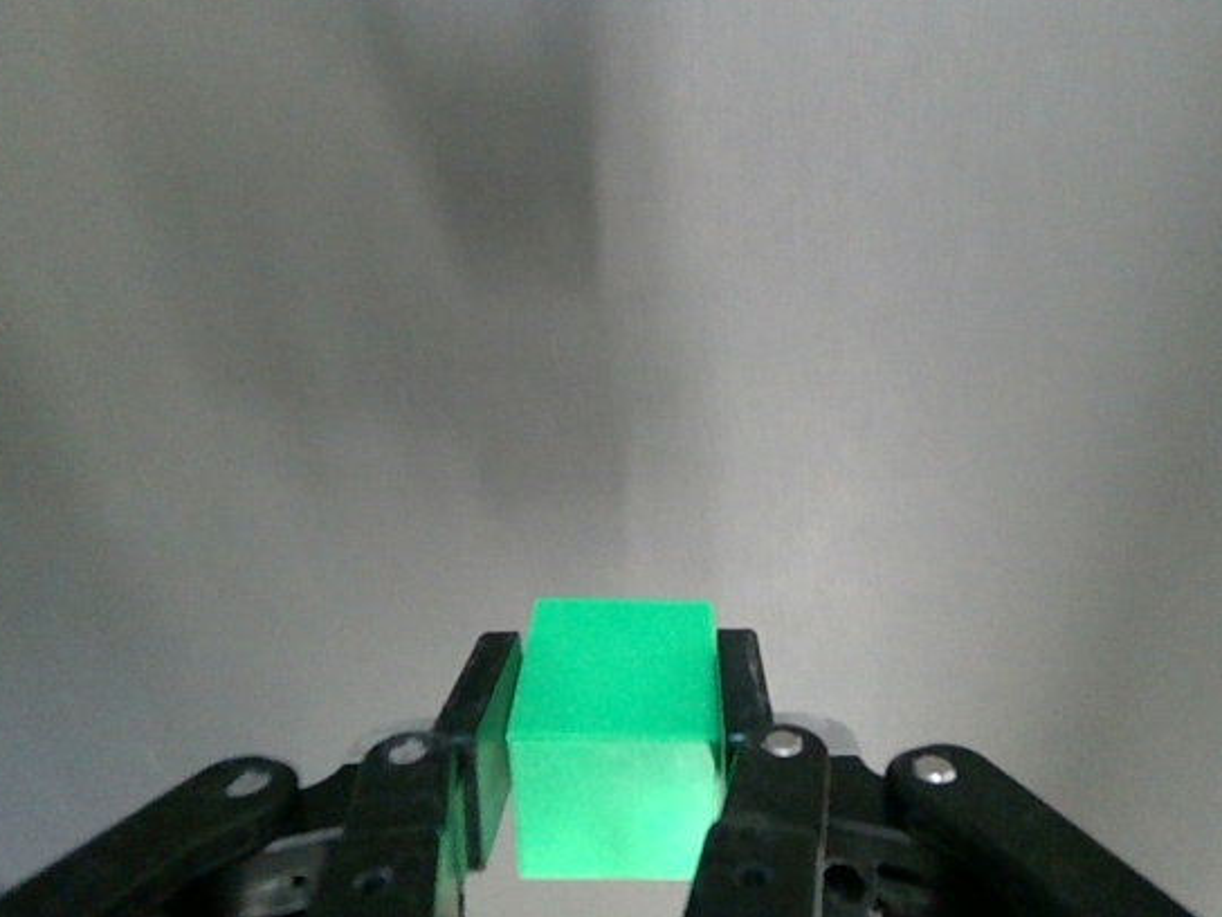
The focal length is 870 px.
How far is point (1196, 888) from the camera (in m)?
0.380
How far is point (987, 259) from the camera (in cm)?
23.6
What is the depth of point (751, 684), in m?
0.138
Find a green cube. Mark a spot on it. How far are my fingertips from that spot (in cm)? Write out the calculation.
Where the fingertips would meet: at (619, 718), depth ≈ 16.4 cm
Green cube: at (614, 729), depth ≈ 13.5 cm
Ahead = object depth - fingertip depth = 13.5 - 16.4 = -2.9 cm
Right of the fingertips ≈ 0.1 cm
Down from the fingertips ≈ -1.0 cm
Total distance = sqrt(ahead^2 + right^2 + down^2) = sqrt((-2.9)^2 + 0.1^2 + (-1.0)^2) = 3.1 cm
